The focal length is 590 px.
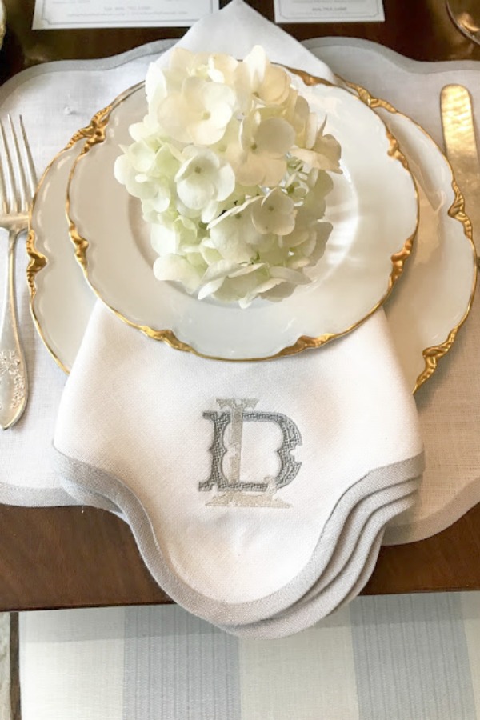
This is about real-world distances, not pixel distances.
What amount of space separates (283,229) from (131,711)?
1.46 ft

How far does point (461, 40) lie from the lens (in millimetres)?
603

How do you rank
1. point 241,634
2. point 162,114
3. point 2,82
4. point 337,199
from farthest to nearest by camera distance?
point 2,82, point 337,199, point 241,634, point 162,114

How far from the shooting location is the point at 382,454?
0.38 metres

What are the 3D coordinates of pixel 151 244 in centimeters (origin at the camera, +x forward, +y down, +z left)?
(42, -8, 6)

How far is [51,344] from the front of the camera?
1.39ft

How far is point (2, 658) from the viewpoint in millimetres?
558

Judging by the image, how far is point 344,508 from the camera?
38 centimetres

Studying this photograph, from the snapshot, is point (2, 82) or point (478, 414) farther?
point (2, 82)

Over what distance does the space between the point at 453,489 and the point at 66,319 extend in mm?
308

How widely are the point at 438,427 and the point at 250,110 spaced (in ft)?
0.88

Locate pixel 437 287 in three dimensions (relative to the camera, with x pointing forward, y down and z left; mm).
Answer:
(451, -55, -150)

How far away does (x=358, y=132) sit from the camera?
0.48 meters

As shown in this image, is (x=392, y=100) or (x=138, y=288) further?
(x=392, y=100)

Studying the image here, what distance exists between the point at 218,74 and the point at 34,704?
0.54m

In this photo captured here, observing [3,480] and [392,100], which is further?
[392,100]

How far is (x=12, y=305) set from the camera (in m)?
0.47

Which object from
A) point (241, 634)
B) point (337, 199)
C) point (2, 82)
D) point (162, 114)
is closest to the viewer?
point (162, 114)

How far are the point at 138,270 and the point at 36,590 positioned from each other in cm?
24

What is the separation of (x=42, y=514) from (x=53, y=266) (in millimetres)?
182

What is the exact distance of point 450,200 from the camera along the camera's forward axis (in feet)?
1.57

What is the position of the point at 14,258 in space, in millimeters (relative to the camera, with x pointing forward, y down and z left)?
(481, -83, 183)

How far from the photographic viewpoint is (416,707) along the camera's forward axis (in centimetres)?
54
